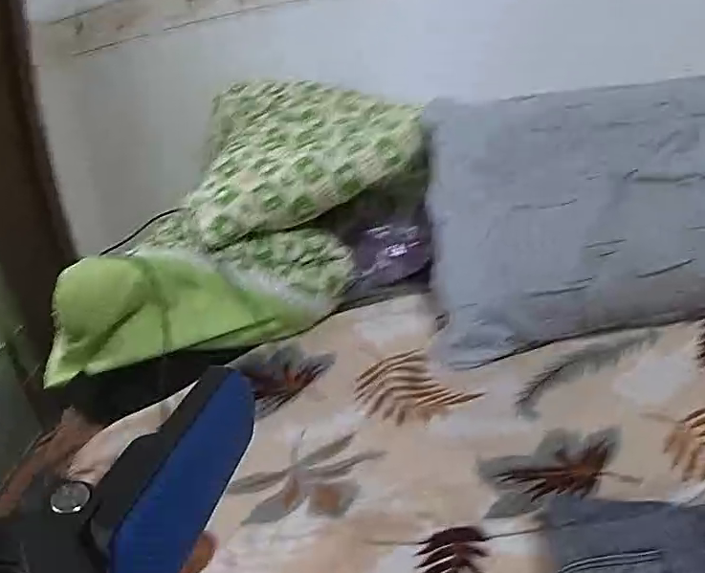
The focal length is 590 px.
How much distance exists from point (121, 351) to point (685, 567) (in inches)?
26.48

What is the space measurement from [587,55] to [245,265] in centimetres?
74.4

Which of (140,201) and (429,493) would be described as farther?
(140,201)

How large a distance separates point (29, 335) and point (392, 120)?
0.86 meters

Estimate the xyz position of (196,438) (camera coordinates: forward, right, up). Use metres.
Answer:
(0.105, -0.030, -0.028)

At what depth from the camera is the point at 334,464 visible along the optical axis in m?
0.60

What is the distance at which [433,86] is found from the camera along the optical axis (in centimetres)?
106.8

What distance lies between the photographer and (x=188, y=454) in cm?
10.2

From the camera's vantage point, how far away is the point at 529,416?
0.62 meters

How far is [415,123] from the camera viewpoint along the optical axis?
87.2 centimetres

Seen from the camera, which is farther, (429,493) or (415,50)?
(415,50)

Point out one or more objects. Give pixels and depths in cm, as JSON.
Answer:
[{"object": "grey pillow", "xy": [635, 215], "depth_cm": 68.7}, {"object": "leaf-patterned blanket", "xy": [406, 464], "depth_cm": 58.8}]

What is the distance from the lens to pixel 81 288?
2.329ft

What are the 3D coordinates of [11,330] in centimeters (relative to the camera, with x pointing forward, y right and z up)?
(105.3, -70.4, -11.1)

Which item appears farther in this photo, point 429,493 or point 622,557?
point 429,493

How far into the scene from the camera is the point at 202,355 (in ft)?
2.44

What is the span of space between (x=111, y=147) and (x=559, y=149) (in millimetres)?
972

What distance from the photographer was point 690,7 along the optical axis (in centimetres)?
90.8
